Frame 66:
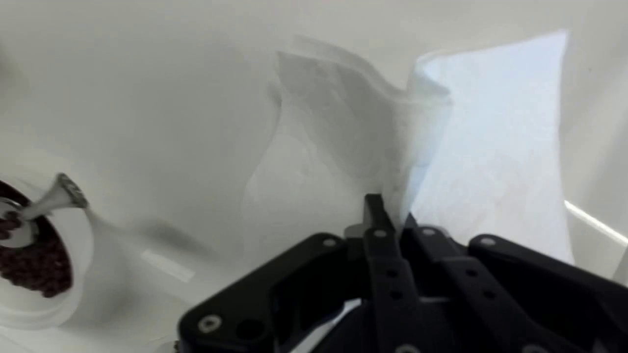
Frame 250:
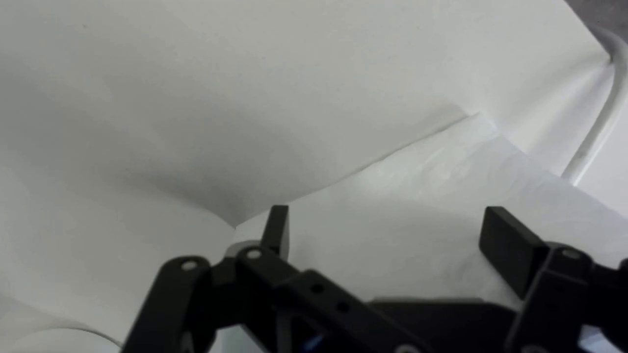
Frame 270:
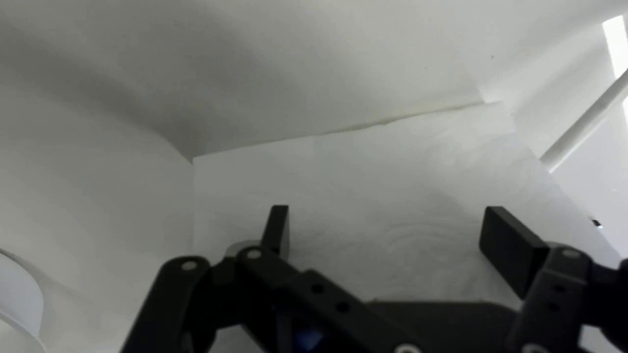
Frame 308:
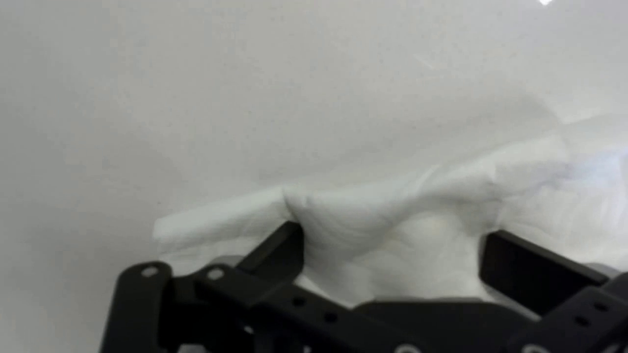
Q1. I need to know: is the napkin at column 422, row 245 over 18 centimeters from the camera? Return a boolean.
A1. False

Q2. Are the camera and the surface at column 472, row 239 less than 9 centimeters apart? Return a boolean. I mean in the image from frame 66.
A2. False

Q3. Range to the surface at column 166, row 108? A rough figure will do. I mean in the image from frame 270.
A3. 20 centimeters.

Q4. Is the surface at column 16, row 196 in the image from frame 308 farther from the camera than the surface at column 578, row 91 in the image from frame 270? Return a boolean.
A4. False

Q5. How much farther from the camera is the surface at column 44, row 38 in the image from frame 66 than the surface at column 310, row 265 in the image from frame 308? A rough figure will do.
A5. 13 centimeters.

